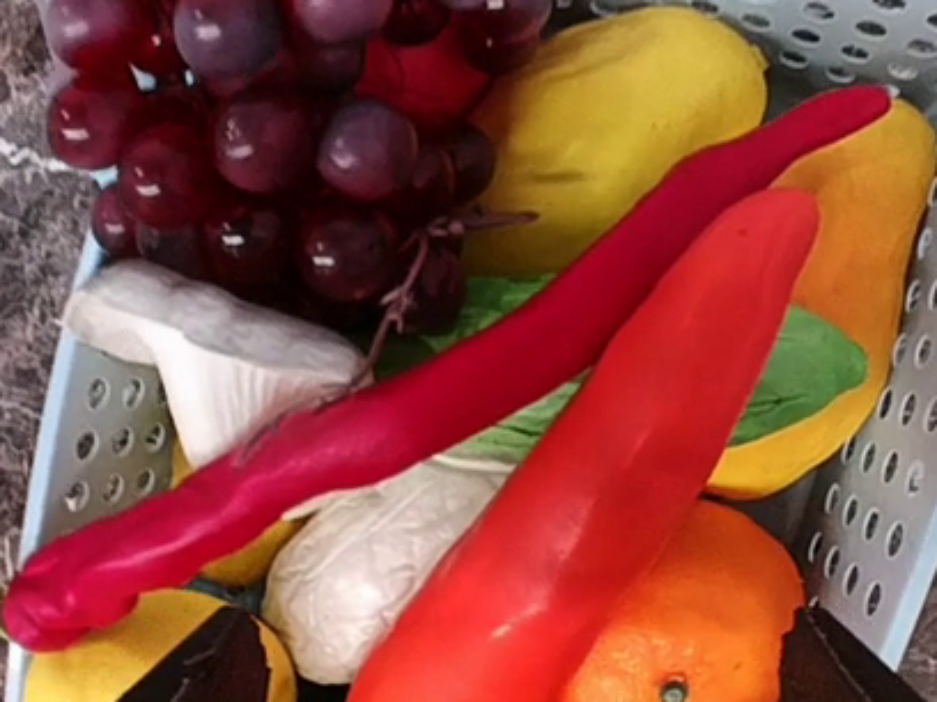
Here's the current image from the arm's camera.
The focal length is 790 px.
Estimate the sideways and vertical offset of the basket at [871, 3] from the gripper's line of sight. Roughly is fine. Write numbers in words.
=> right by nine centimetres, up by seven centimetres
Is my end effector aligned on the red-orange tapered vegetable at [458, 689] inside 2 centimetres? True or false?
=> false
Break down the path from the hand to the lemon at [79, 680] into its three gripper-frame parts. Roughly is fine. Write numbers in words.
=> left by eleven centimetres, down by seven centimetres, forward by three centimetres
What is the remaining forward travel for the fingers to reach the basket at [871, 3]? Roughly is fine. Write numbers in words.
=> twelve centimetres
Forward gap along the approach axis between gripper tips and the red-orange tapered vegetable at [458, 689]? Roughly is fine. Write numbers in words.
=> three centimetres
